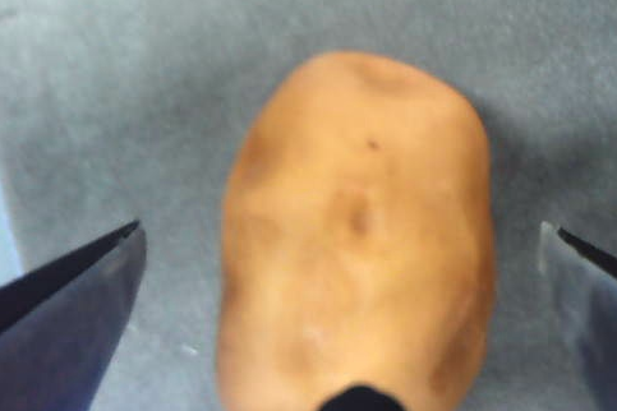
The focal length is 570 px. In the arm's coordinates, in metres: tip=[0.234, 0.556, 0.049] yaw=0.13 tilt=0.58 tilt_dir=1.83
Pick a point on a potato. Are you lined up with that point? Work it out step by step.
Potato: pixel (359, 243)
Where the gripper would land: (353, 236)
Error right in the picture: about 0.003 m
Error up in the picture: about -0.001 m
Picture right, in the arm's axes = (cos(yaw), sin(yaw)) = (cos(0.13), sin(0.13)) = (0.992, 0.130)
Picture up, in the arm's axes = (-sin(yaw), cos(yaw)) = (-0.130, 0.992)
Move = error right * picture right + error up * picture up = 0.003 * (0.992, 0.130) + (-0.001) * (-0.130, 0.992) = (0.003, -0.001) m
New position = tip + move = (0.234, 0.556) + (0.003, -0.001) = (0.237, 0.555) m
Length of the move = sqrt(0.003^2 + (-0.001)^2) = 0.003 m
Lined up (within 0.02 m)? 0.003 < 0.02, so yes
